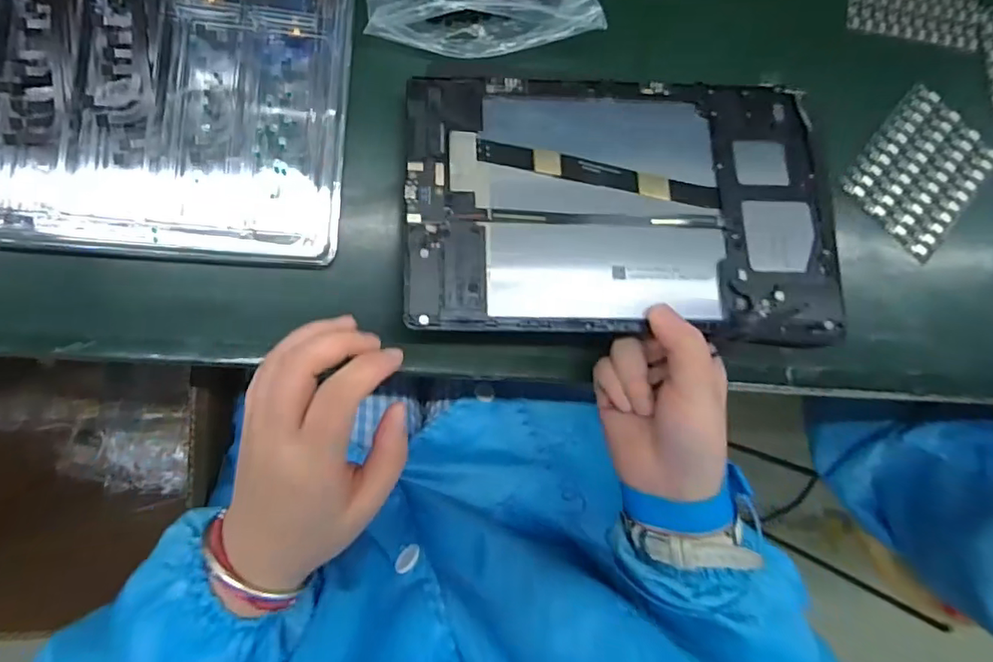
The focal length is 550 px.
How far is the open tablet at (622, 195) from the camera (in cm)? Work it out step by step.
Opposite edges: (401, 203), (834, 219)
True span: about 24.6 cm
Span in the image = sqrt((834 - 401)^2 + (219 - 203)^2) = 433 px
Distance = focal length * true span / span in the image = 550 * 24.6 / 433 = 31.2 cm
